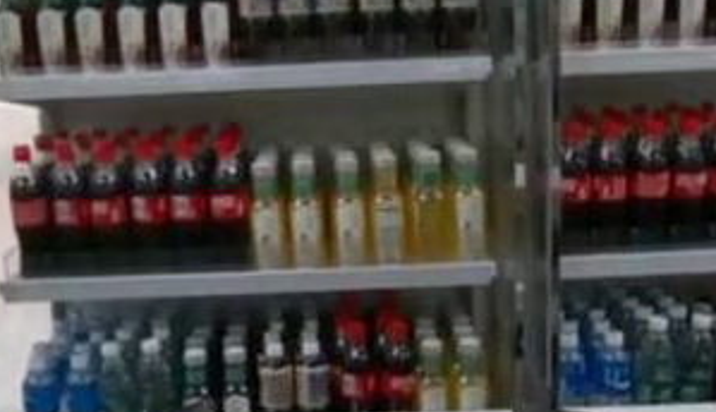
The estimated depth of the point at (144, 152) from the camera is 1.4 metres.
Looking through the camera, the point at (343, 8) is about 1.4 metres away.
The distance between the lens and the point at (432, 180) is 1.4 metres.
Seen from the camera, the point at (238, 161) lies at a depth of 1.4 metres.
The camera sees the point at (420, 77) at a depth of 1.4 metres.
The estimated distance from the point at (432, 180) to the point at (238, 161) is 0.3 metres.
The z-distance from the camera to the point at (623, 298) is 1.6 metres.
